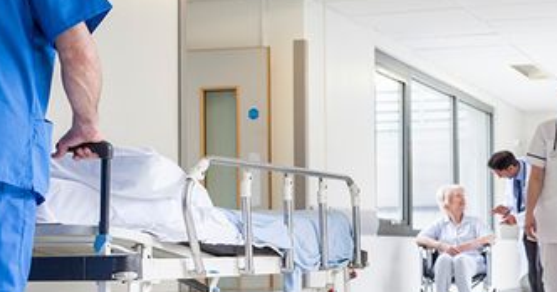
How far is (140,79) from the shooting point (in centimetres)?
649

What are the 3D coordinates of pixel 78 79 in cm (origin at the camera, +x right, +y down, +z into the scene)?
(-45, -15, 302)

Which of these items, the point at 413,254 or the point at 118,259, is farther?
the point at 413,254

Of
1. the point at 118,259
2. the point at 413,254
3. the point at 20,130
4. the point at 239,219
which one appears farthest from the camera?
the point at 413,254

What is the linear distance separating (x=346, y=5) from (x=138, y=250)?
19.9 ft

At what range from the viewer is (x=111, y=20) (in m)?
6.24

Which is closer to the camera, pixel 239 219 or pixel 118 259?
pixel 118 259

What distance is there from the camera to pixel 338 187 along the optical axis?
9.59 meters

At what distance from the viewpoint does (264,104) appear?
9190 mm

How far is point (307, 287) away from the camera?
5.23 m

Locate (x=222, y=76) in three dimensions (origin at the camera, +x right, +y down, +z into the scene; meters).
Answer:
(-0.39, -0.48, 9.32)

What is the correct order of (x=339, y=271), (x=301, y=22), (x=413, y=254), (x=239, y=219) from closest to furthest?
(x=239, y=219) → (x=339, y=271) → (x=301, y=22) → (x=413, y=254)

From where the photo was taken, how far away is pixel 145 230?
385 centimetres

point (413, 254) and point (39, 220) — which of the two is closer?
point (39, 220)

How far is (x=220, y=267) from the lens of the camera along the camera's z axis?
167 inches

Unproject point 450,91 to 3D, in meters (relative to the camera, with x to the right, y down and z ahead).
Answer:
(1.75, -0.55, 13.60)

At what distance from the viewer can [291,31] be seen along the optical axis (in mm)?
9186

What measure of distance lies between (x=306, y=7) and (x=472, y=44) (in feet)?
9.00

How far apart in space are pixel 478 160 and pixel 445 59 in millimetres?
3328

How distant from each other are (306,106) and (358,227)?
3613mm

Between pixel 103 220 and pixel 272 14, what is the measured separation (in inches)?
229

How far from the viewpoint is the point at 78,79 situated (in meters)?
3.02

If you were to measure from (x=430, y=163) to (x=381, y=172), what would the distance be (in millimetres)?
1920
